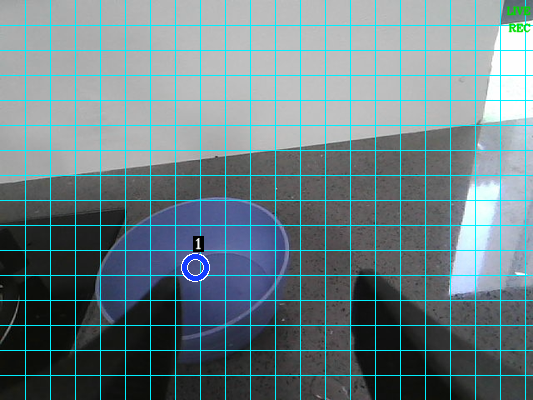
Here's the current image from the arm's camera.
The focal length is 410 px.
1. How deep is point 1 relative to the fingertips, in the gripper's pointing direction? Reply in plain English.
24.3 centimetres.
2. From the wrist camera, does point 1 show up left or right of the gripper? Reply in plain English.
Pretty sure it's left.
